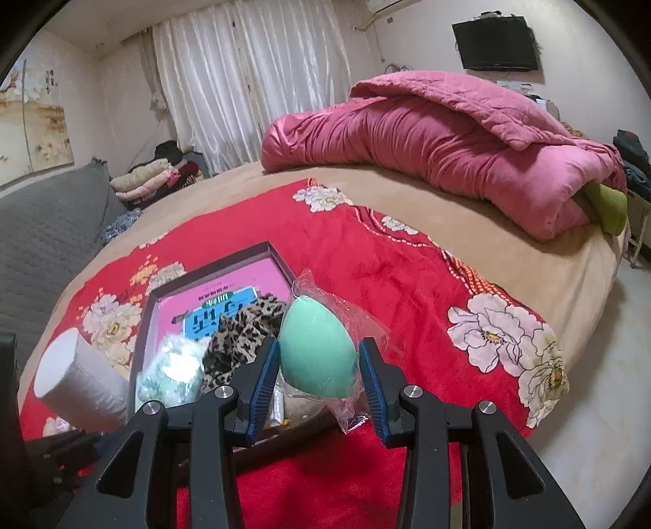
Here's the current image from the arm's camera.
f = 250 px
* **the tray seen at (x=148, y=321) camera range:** 12 inches.
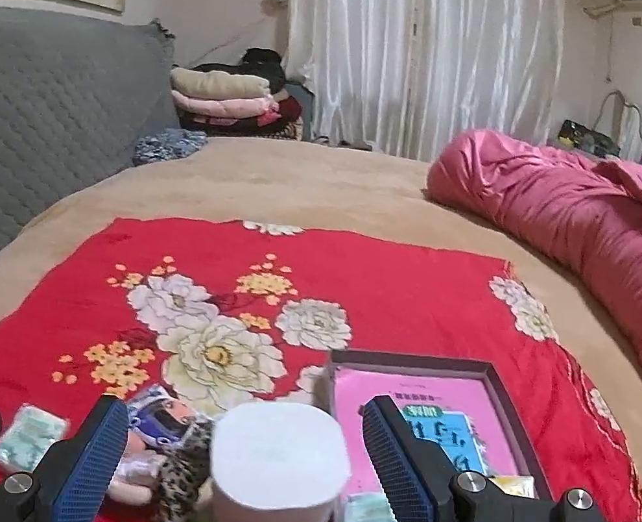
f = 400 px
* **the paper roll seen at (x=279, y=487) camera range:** 8 inches.
